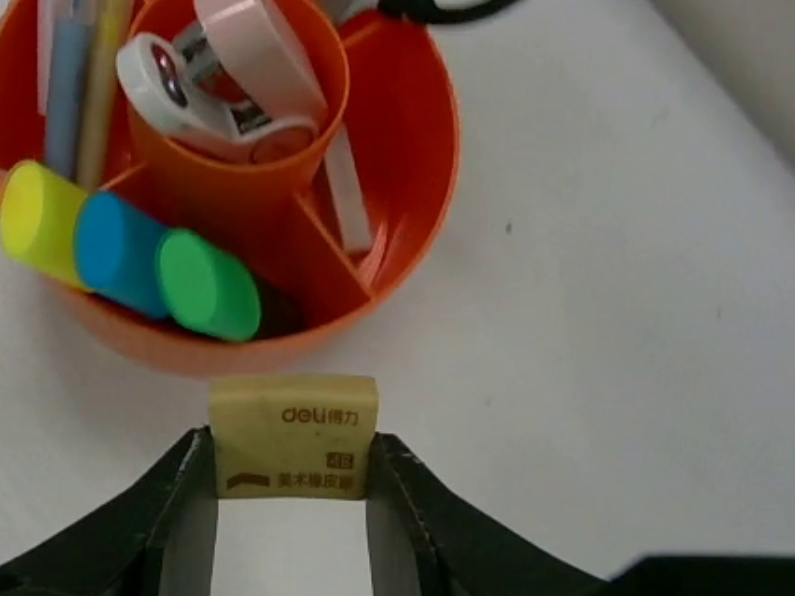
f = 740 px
Estimate the camera's range to the beige eraser at <293, 436>. Use inches. Reply in plain English.
Answer: The camera is separated from the beige eraser at <293, 436> by 5.4 in.
Could you tell me the width of the beige eraser at <293, 436> in inches? Reply in plain English.
Answer: Edge to edge, the beige eraser at <293, 436> spans 1.2 in.
how far the beige eraser at <293, 436> from the orange organiser at <381, 71>
Use inches. Reply in plain English.
Answer: The segment joining the beige eraser at <293, 436> and the orange organiser at <381, 71> has a length of 6.8 in.
How far is the orange organiser at <381, 71> from me, looking through this camera in inches? Reply in plain English.
Answer: Along the camera's viewing axis, the orange organiser at <381, 71> is 10.3 in out.
